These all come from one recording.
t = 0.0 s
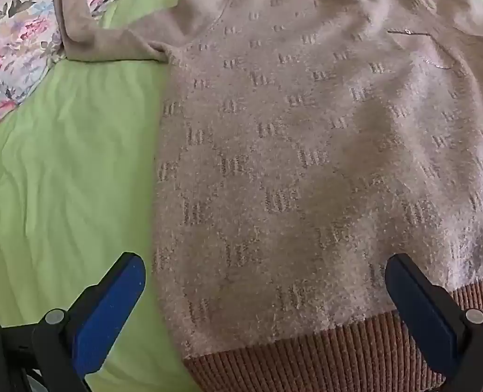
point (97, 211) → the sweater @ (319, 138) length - 21.0 cm
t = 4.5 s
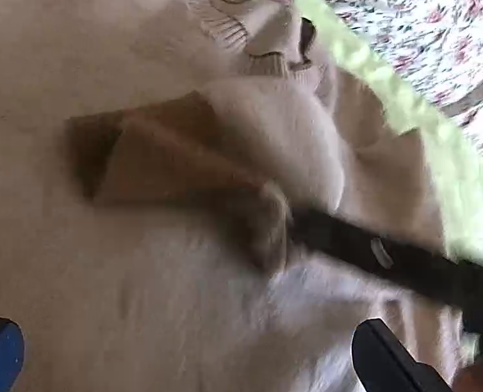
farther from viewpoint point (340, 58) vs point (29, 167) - Point (340, 58)
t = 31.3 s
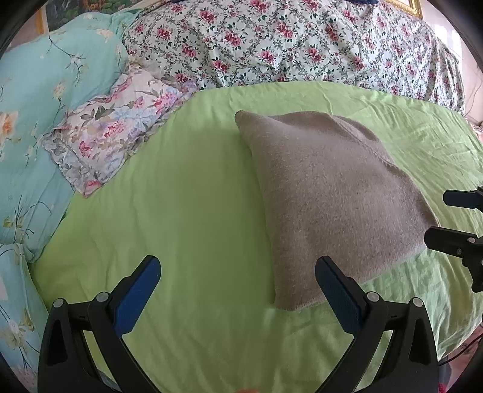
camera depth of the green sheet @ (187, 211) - 26.6 cm
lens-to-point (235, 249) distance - 21.7 cm
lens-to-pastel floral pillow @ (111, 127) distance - 35.1 cm
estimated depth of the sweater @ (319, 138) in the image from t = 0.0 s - 23.8 cm
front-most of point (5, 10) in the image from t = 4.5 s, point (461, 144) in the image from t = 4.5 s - Point (5, 10) in the image from t = 4.5 s
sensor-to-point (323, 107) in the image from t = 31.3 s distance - 37.1 cm
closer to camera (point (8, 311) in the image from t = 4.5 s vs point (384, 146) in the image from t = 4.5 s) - Point (8, 311) in the image from t = 4.5 s
